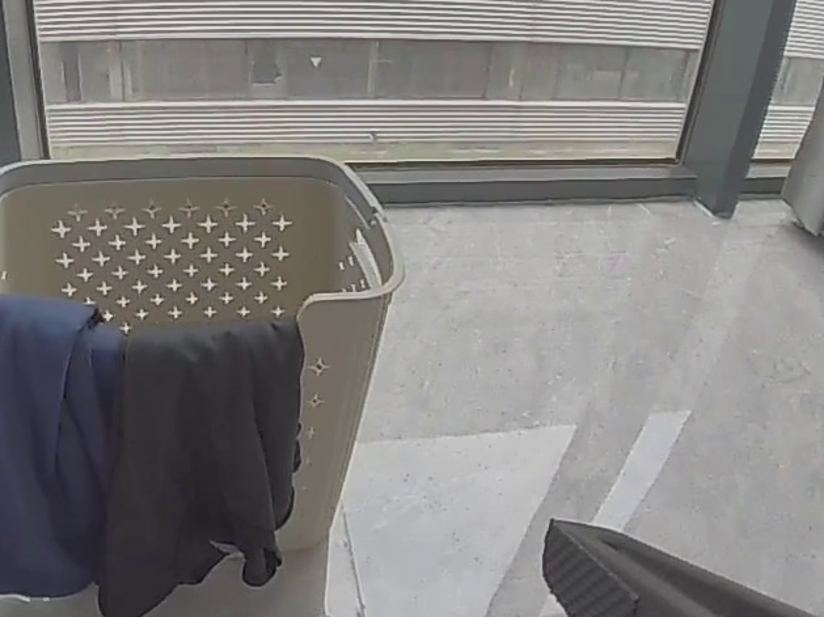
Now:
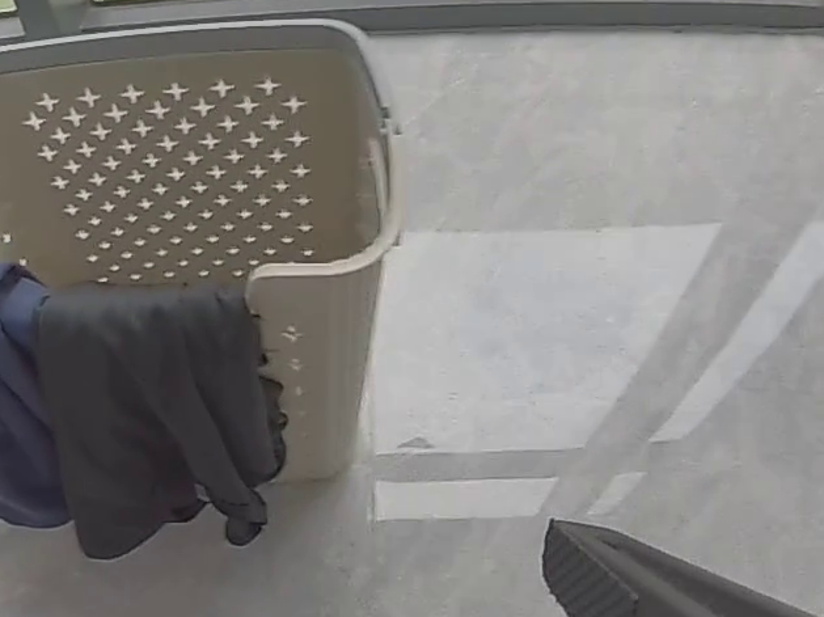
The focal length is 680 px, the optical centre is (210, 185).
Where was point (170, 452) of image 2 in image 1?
[208, 490]
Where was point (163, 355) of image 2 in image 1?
[230, 373]
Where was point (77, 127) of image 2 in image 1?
[98, 237]
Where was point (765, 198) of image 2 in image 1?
[635, 321]
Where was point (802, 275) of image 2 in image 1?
[674, 373]
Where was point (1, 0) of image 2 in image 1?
out of view
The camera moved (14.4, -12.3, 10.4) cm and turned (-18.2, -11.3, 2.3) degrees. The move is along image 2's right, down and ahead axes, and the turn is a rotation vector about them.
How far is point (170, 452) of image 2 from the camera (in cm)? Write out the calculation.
In image 1: (208, 490)
Lens distortion: too large to triangulate
Estimated depth ≈ 47.3 cm
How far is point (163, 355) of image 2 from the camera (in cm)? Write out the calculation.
In image 1: (230, 373)
Lens distortion: small
With the camera's turn undone = (230, 373) rotated by (18.2, 11.3, -2.3) degrees = (368, 150)
Parallax in x = 368 − 163 = 205 px
Pixels from centre = 368 − 210 = 158 px
Depth = (focal length × move right − pixels from centre × move ahead) ÷ parallax = (680 × 14.4 − 158 × 10.4) ÷ 205 = (9792 − 1643.2) ÷ 205 = 8148.8 ÷ 205 = 39.8 cm
